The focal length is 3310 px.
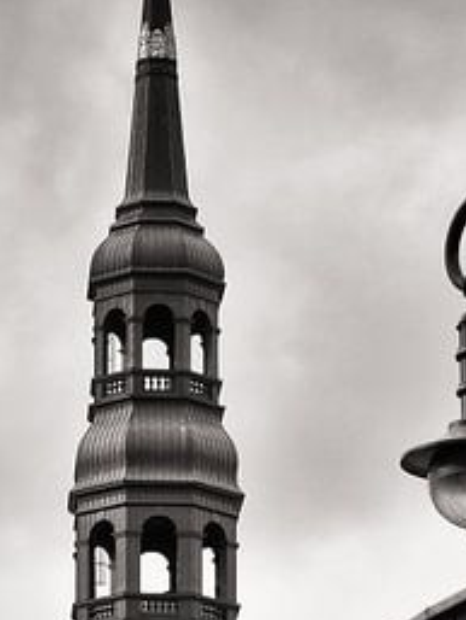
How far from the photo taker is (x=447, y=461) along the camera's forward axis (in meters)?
15.9

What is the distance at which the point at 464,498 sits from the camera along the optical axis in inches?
627

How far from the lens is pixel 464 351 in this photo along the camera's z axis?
1670cm

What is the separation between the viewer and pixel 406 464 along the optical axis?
16.3 m
